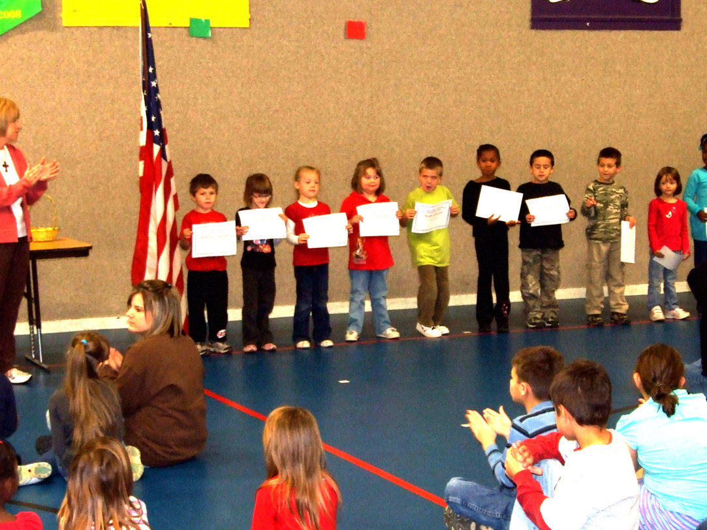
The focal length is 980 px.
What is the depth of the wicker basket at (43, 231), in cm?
712.5
